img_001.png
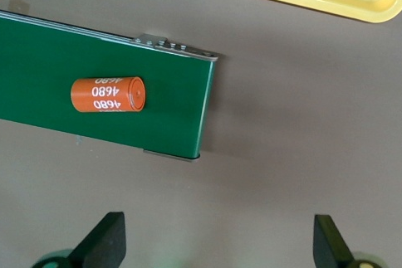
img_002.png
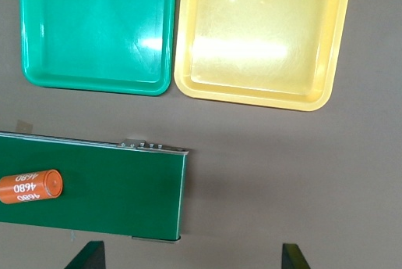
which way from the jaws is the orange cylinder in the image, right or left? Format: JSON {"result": "left"}
